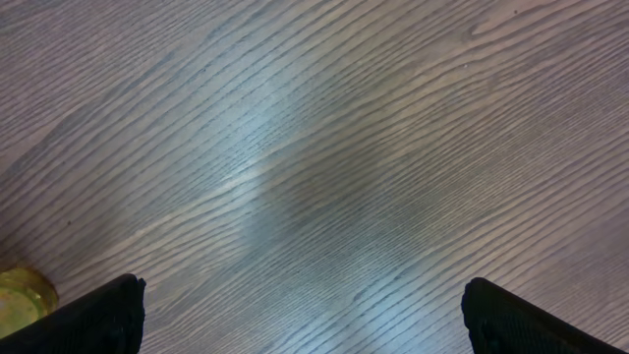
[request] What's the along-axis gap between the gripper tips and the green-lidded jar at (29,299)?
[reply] 12.2 centimetres
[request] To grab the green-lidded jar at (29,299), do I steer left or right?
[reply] left
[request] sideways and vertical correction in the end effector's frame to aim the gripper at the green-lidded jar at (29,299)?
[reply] left 23.4 centimetres; down 13.1 centimetres
